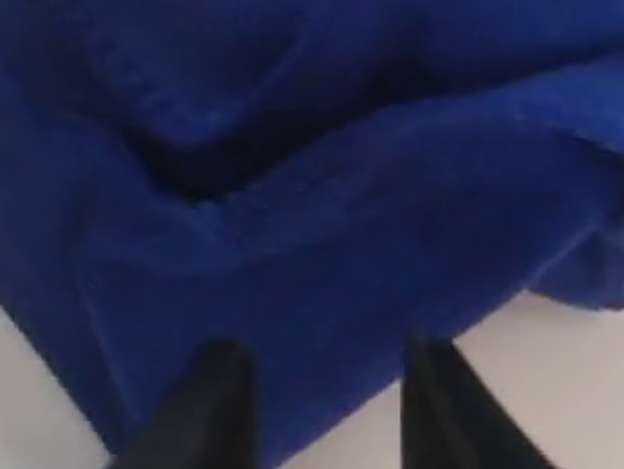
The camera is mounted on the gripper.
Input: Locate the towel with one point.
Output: x=278, y=65
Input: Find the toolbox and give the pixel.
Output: can't see any toolbox
